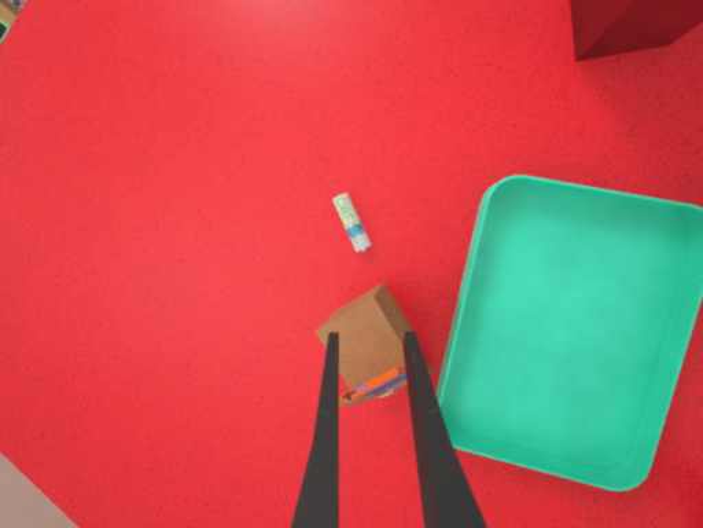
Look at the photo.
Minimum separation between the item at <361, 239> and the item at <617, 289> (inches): 3.2 inches
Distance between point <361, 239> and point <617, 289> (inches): 8.2 inches
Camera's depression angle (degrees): 79 degrees
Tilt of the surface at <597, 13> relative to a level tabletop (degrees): 90 degrees
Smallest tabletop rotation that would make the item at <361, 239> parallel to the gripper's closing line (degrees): 65 degrees
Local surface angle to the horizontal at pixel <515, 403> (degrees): 0 degrees
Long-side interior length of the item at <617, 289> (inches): 8.5 inches
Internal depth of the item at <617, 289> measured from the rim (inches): 1.2 inches
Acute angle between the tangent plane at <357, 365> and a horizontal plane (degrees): 0 degrees
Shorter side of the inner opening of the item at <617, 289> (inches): 6.1 inches
